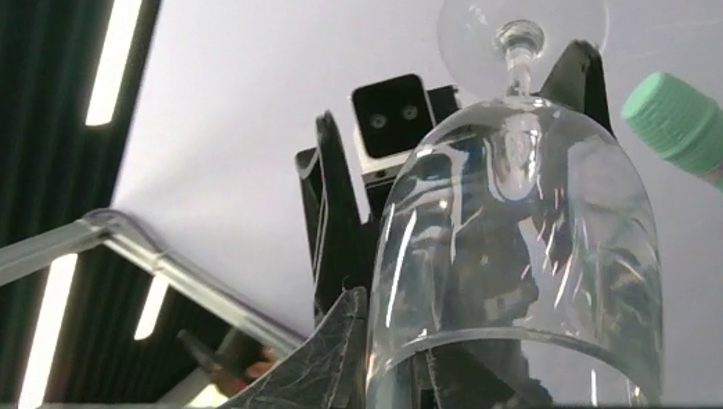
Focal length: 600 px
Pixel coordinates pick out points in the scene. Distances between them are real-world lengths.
Question: The spot at pixel column 137, row 149 from the spot at pixel column 133, row 334, distance?
Answer: Roughly 3.2 m.

Question: Which is nearer to us in this shot, the spot at pixel column 96, row 394 or the spot at pixel column 137, row 149?
Answer: the spot at pixel column 137, row 149

Question: Where along the depth axis is the spot at pixel column 133, row 334, counting from the camera?
Answer: I'd estimate 3.8 m.

